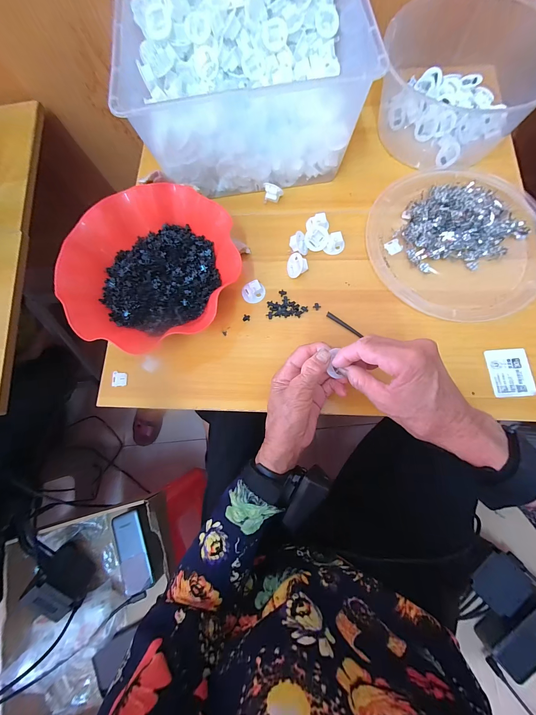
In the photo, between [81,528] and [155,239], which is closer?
[155,239]

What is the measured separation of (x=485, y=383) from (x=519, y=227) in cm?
22.3

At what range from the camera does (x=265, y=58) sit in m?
0.356

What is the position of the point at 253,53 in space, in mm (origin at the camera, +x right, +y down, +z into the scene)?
(-19, -401, 352)

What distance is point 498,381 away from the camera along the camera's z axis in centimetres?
32.8

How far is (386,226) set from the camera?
37.5 cm

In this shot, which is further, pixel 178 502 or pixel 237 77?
pixel 178 502

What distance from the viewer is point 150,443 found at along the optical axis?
29.32 inches

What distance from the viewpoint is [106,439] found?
0.735 metres

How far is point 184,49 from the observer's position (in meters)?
0.347

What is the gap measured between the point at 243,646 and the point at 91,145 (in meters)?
0.833

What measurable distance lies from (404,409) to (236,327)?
228 millimetres

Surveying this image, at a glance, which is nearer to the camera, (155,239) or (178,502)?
(155,239)

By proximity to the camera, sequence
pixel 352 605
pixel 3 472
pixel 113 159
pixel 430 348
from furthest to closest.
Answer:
pixel 113 159
pixel 3 472
pixel 352 605
pixel 430 348

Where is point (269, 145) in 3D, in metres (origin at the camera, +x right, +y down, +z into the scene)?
(0.002, -0.301, 0.380)

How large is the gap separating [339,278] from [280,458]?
25.3cm

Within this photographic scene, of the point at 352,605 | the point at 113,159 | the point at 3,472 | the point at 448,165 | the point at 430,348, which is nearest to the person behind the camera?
the point at 430,348

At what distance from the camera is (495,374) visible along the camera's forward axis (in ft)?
1.082

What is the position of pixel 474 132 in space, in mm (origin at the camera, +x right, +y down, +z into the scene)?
(305, -333, 395)

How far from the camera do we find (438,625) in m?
0.276

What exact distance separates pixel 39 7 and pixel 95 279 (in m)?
0.409

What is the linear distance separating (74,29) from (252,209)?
384 millimetres

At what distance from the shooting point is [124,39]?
12.81 inches
